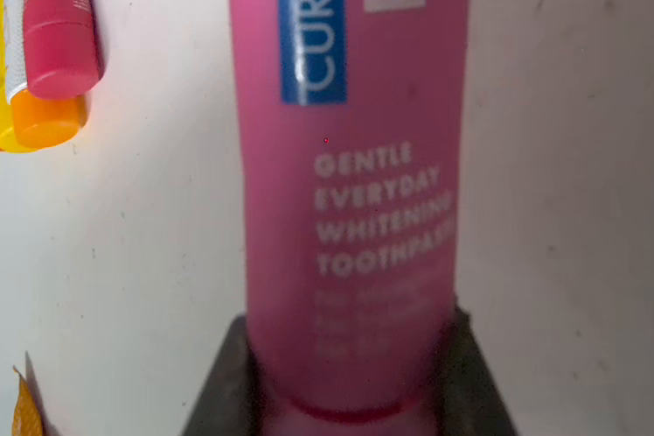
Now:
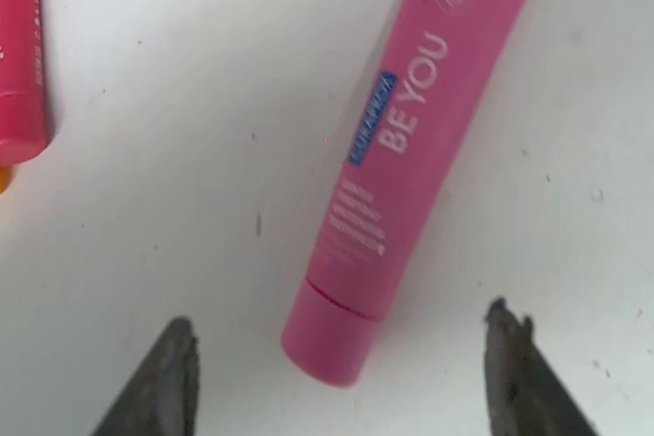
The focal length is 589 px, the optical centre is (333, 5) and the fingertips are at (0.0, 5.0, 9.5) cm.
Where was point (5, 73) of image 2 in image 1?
[39, 2]
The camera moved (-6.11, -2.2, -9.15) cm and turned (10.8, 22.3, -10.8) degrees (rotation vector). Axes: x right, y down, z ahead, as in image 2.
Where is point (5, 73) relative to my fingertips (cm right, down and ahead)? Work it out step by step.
In image 1: (39, 2)
Lens distortion: small
With the camera's turn undone = (39, 2) rotated by (-10.8, -22.3, 10.8) degrees = (-348, 31)
Disparity in x = -348 - 5 = -353 px
Pixels from centre = -348 - 333 = -681 px
Depth = (focal length * move right - pixels from centre * move ahead) / disparity = (589 * (-6.11) - (-681) * (-9.15)) / (-353) = (-3598.79 - 6231.15) / (-353) = -9829.94 / (-353) = 27.8 cm
Right of the camera ~ -15.5 cm
Down from the camera ~ 3.0 cm
Offset = (right, down, depth) - fingertips = (-15.5, 3.0, 27.8) - (0.0, 5.0, 9.5) = (-15.5, -2.0, 18.3) cm
Would closing now pinch that exact spot? no
